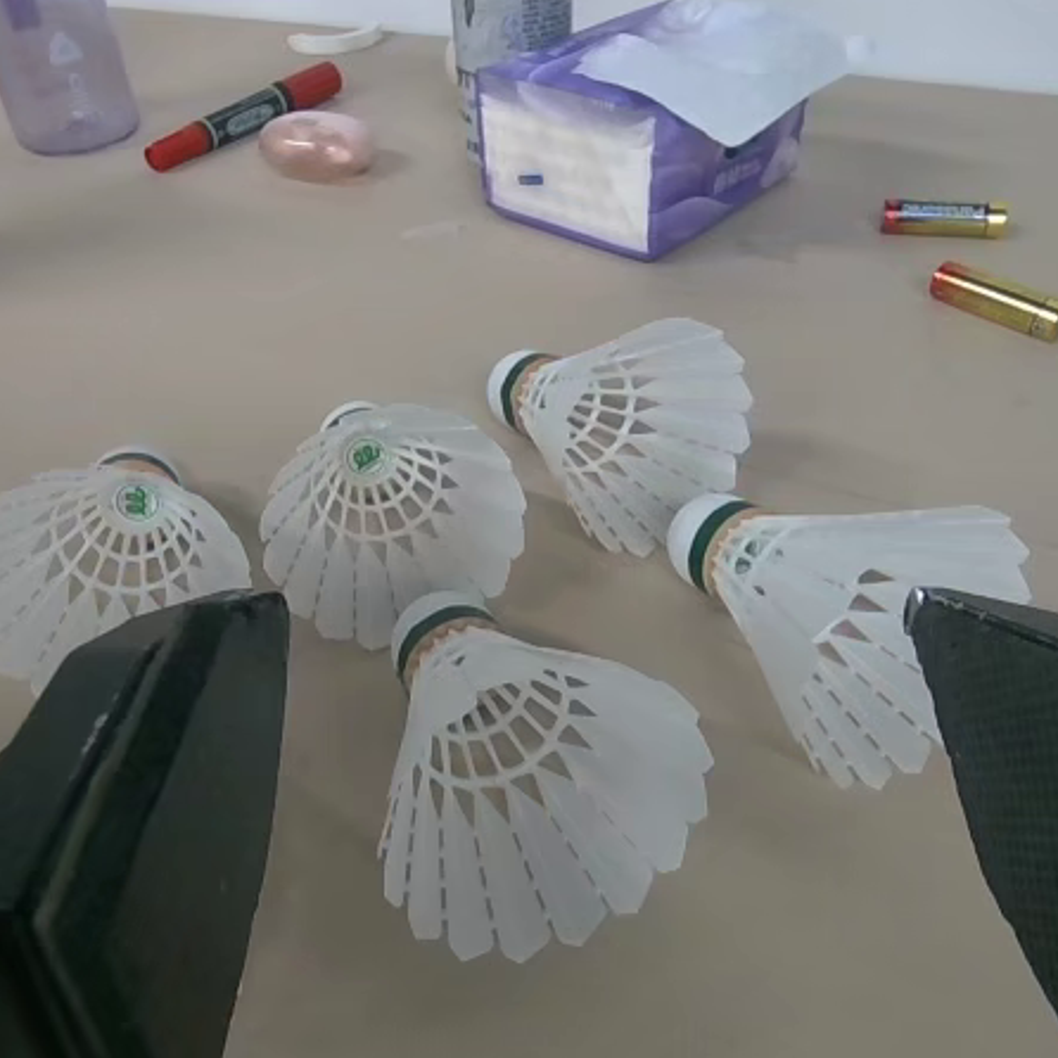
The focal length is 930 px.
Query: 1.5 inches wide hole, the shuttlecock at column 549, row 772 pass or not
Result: no
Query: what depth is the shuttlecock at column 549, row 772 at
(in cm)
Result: 17.9
